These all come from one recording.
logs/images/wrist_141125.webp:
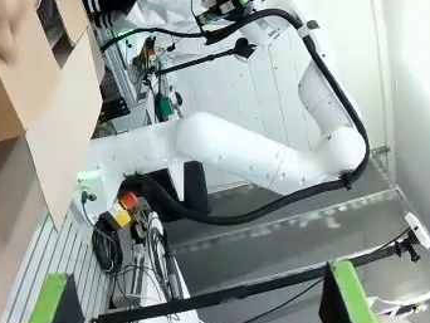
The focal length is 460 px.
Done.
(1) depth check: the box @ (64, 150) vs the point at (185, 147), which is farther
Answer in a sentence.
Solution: Between the box @ (64, 150) and the point at (185, 147), the object deeper in the scene is the point at (185, 147).
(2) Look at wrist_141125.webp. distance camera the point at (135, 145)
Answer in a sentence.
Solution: Relative to the camera, the point at (135, 145) sits at a depth of 1.03 meters.
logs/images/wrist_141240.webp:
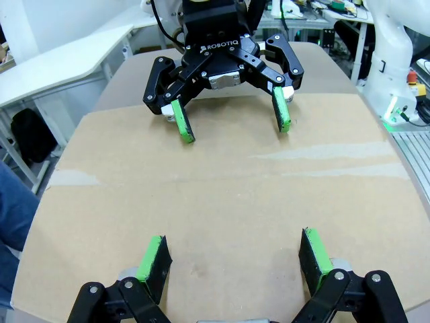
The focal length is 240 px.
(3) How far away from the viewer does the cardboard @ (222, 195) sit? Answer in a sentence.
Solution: From where the picture was taken, the cardboard @ (222, 195) is about 0.18 meters away.
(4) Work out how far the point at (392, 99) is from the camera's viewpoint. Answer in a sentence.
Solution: From the lens, the point at (392, 99) is about 0.52 meters away.
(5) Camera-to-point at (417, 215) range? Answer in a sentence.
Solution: The distance between the lens and the point at (417, 215) is 0.14 meters.
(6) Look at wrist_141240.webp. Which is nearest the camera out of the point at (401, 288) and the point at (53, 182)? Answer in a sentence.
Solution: Comparing the point at (401, 288) with the point at (53, 182), the nearer to the camera is the point at (401, 288).
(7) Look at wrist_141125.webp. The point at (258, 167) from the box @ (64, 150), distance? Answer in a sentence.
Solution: The vector from the point at (258, 167) to the box @ (64, 150) has a length of 0.60 meters.
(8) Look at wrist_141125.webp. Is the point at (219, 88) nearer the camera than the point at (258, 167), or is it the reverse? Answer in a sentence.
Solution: Checking the point at (219, 88) against the point at (258, 167), the one with less depth is the point at (258, 167).
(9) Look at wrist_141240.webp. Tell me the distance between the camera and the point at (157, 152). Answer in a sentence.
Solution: The distance from the camera to the point at (157, 152) comes out to 0.22 meters.
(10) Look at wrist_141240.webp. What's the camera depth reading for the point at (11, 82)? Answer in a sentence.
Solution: Seen from the camera, the point at (11, 82) lies at a depth of 0.83 meters.
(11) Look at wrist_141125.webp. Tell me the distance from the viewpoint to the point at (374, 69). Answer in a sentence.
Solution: From where the picture was taken, the point at (374, 69) is about 3.93 meters away.
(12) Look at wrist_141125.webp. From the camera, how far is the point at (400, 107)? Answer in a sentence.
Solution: The point at (400, 107) appears at a camera distance of 3.98 meters.
